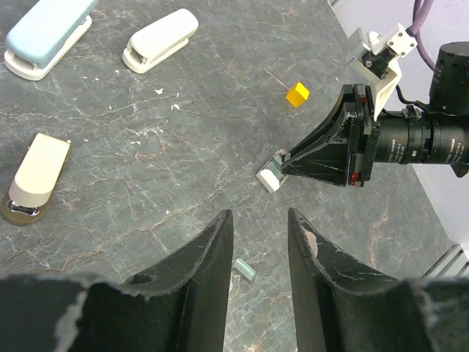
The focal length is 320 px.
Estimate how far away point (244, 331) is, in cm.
30.2
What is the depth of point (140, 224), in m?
0.280
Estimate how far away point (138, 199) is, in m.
0.288
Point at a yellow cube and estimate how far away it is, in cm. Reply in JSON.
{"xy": [298, 93], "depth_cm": 50.1}
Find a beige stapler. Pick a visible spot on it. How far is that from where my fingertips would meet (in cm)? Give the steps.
Where the fingertips would meet: pixel (259, 216), depth ≈ 14.9 cm
Beige stapler: pixel (26, 199), depth ≈ 20.0 cm
Ahead = object depth - fingertip depth = 20.0 - 14.9 = 5.1 cm
Right of the fingertips ≈ -14.9 cm
Down from the fingertips ≈ -0.4 cm
Distance = √(ahead² + right² + down²) = √(5.1² + (-14.9)² + (-0.4)²) = 15.8 cm
